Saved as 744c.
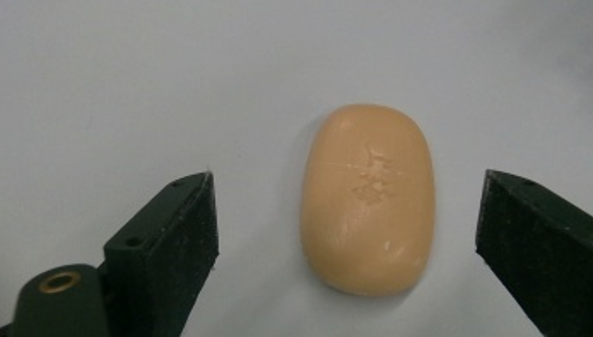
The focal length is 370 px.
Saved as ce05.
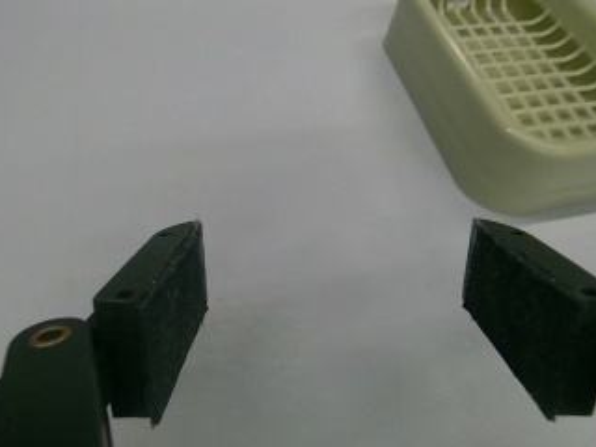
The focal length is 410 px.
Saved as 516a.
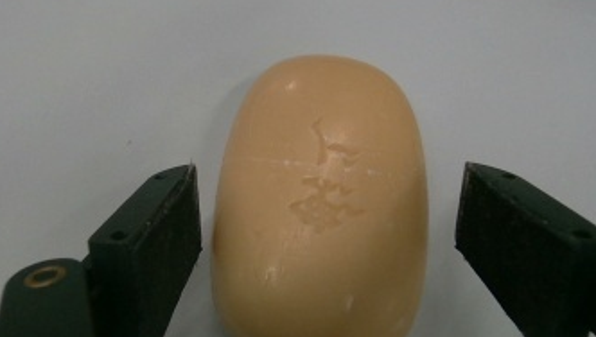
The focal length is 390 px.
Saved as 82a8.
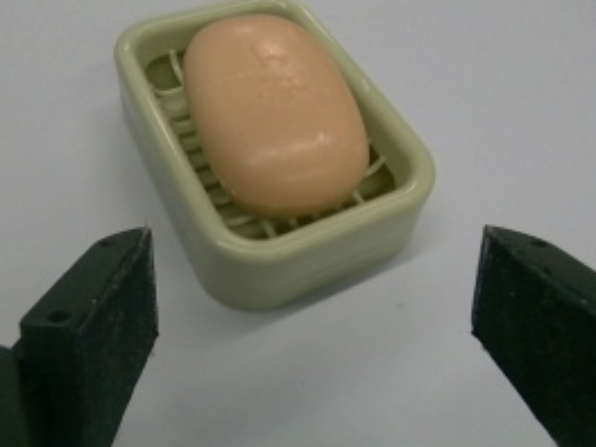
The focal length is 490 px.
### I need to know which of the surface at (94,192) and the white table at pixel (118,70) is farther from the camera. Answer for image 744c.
The white table at pixel (118,70).

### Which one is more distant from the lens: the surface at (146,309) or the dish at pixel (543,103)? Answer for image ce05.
The dish at pixel (543,103).

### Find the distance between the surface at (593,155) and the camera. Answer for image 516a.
13.8cm.

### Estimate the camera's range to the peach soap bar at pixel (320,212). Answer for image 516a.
9.8cm.

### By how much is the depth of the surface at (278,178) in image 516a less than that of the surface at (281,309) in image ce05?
3.0cm.

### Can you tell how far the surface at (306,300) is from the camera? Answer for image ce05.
13.3cm.

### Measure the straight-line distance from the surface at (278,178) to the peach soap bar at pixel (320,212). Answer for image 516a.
1.4cm.

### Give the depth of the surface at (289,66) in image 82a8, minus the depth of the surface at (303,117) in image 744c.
-2.9cm.

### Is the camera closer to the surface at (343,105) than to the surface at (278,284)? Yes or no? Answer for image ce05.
No.

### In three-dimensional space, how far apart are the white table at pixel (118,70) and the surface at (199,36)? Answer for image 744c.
5.1cm.

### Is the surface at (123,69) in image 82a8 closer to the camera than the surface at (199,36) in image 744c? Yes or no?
Yes.

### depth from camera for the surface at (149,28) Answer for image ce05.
20.6cm.

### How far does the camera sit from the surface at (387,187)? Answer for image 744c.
15.3cm.

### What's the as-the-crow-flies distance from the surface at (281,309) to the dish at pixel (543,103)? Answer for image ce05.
13.7cm.

